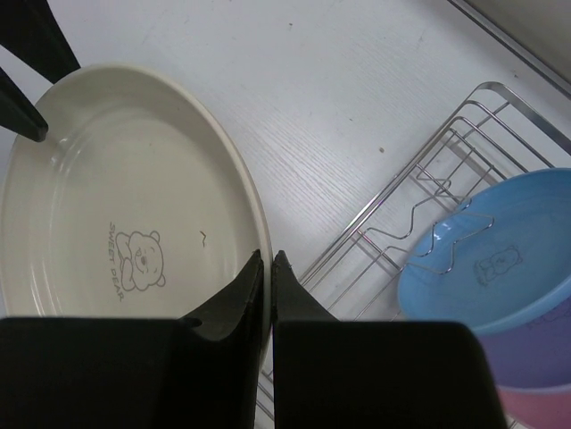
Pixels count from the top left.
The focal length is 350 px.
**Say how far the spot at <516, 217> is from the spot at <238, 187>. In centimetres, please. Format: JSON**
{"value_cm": 31.1}

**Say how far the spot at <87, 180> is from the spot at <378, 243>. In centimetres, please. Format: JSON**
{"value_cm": 32.6}

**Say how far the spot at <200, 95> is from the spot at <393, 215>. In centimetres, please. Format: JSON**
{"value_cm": 29.1}

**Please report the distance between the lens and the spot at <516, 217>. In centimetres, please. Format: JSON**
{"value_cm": 34.0}

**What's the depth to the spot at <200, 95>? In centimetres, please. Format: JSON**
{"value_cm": 45.0}

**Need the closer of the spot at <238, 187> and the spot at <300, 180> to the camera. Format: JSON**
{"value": "spot at <238, 187>"}

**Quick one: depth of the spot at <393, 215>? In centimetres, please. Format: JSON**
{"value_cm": 43.2}

